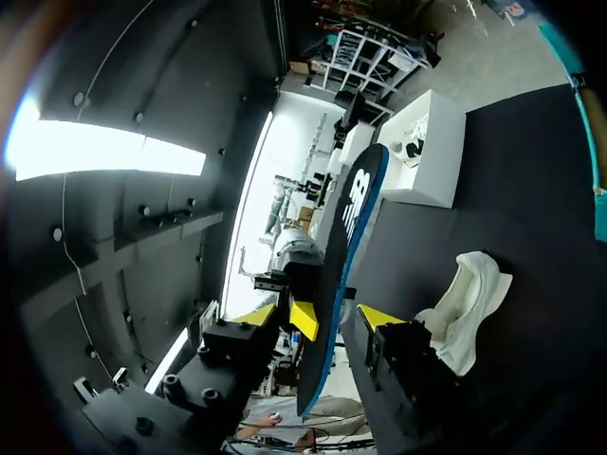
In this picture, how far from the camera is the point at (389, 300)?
0.616 m
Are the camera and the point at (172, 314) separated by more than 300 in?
Nope
